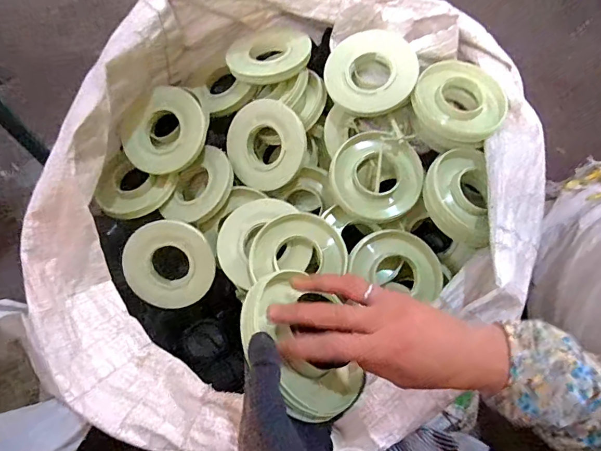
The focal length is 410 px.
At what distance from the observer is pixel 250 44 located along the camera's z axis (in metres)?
0.645

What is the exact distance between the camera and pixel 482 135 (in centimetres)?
57.0

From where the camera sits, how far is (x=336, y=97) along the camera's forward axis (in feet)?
1.941

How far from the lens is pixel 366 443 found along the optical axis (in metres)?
0.427

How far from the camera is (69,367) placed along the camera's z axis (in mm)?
462

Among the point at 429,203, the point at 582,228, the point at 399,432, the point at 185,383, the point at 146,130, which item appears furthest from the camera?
the point at 582,228

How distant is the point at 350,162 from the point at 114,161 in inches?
14.30

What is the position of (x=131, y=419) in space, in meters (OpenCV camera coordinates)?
(-0.187, 0.214, 0.449)

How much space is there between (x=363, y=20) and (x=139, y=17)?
321 mm

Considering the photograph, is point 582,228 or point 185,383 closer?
point 185,383

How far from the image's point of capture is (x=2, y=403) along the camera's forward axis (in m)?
0.890

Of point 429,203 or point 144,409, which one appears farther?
point 429,203

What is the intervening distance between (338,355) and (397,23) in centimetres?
51.9

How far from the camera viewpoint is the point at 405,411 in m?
0.441

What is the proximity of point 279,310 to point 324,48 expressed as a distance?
0.563 metres

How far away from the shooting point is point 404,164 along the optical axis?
0.586 metres

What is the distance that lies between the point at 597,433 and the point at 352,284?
21.2 cm

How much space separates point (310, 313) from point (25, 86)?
184.4cm

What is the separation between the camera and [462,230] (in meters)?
0.528

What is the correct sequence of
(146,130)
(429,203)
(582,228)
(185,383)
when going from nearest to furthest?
(185,383), (429,203), (146,130), (582,228)

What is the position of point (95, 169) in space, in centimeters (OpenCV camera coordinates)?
(-28.2, -7.7, 55.8)

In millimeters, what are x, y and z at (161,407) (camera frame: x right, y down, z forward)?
(-160, 209, 467)

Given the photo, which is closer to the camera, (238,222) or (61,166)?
(61,166)
